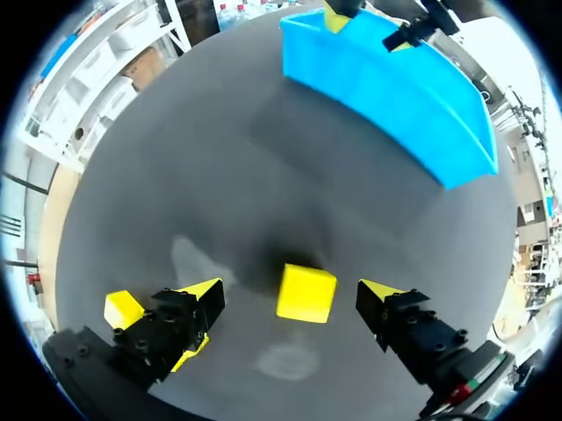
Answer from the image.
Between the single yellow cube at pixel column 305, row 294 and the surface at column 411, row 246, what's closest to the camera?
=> single yellow cube at pixel column 305, row 294
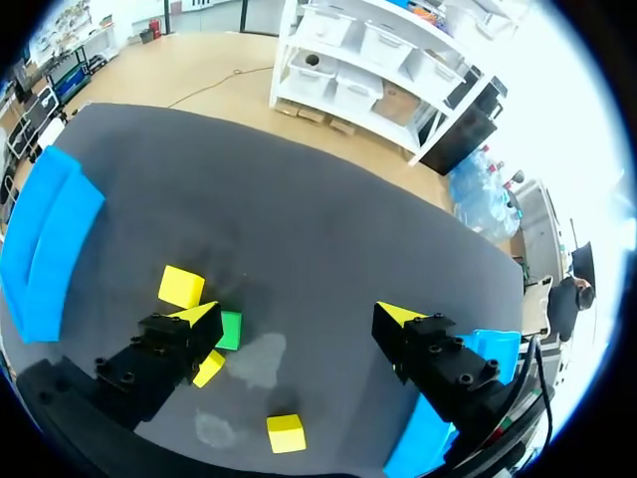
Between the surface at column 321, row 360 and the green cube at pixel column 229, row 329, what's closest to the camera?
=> green cube at pixel column 229, row 329
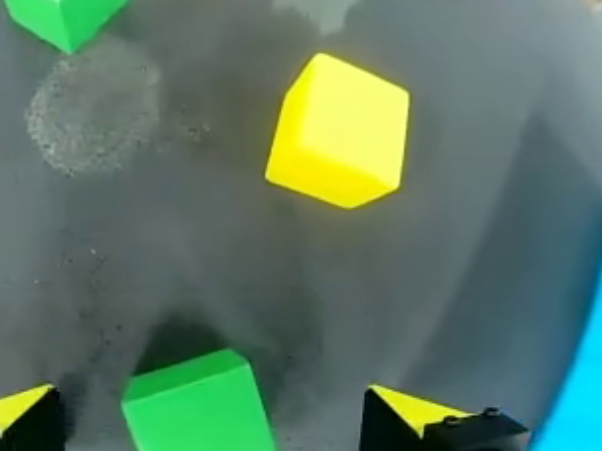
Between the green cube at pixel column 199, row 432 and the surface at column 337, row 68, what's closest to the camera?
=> green cube at pixel column 199, row 432
